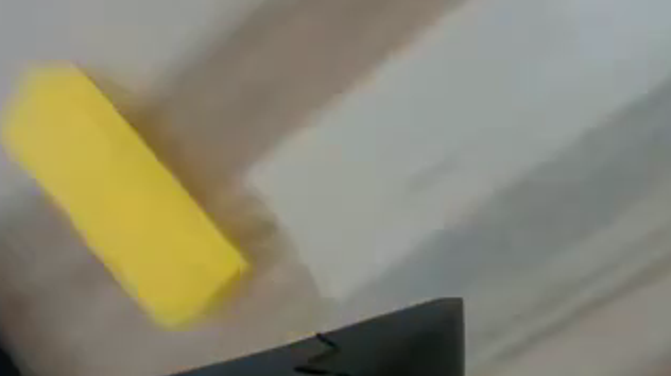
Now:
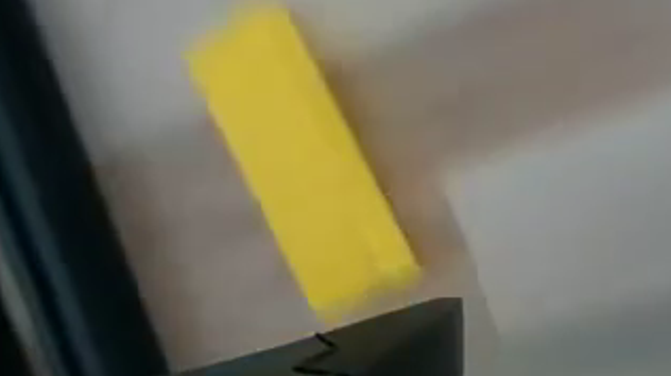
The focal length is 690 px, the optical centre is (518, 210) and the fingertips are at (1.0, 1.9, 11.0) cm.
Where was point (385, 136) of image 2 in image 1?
[189, 153]
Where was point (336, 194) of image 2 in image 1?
[157, 218]
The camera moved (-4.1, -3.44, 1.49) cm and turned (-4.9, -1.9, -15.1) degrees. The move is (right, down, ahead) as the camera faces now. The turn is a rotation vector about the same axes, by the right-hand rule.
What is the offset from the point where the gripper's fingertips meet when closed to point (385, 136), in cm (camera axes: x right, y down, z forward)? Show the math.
Same point in image 1: (189, 153)
Lens distortion: small
Without the rotation = (189, 153) rotated by (4.9, 1.9, 15.1) degrees = (245, 14)
Disparity in x = 245 - 385 = -140 px
Pixels from centre = 245 - 518 = -273 px
Depth = (focal length × move right - pixels from centre × move ahead) / disparity = (690 × (-4.1) - (-273) × 1.49) / (-140) = (-2829 - (-406.77)) / (-140) = -2422.23 / (-140) = 17.3 cm
Right of the camera = (x - centre x) × depth / focal length = (385 - 518) × 17.3 / 690 = -3.3 cm
Down from the camera = (y - centre y) × depth / focal length = (136 - 210) × 17.3 / 690 = -1.9 cm
From the fingertips = (right, down, depth) - fingertips = (-3.3, -1.9, 17.3) - (1.0, 1.9, 11.0) = (-4.3, -3.8, 6.3) cm
Between the fingers? no
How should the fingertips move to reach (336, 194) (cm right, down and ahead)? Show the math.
Same point in image 1: (157, 218)
Lens distortion: small
Without the rotation = (157, 218) rotated by (4.9, 1.9, 15.1) degrees = (200, 69)
Disparity in x = 200 - 336 = -136 px
Pixels from centre = 200 - 518 = -318 px
Depth = (focal length × move right - pixels from centre × move ahead) / disparity = (690 × (-4.1) - (-318) × 1.49) / (-136) = (-2829 - (-473.82)) / (-136) = -2355.18 / (-136) = 17.3 cm
Right of the camera = (x - centre x) × depth / focal length = (336 - 518) × 17.3 / 690 = -4.6 cm
Down from the camera = (y - centre y) × depth / focal length = (194 - 210) × 17.3 / 690 = -0.4 cm
From the fingertips = (right, down, depth) - fingertips = (-4.6, -0.4, 17.3) - (1.0, 1.9, 11.0) = (-5.6, -2.3, 6.3) cm
Between the fingers? no
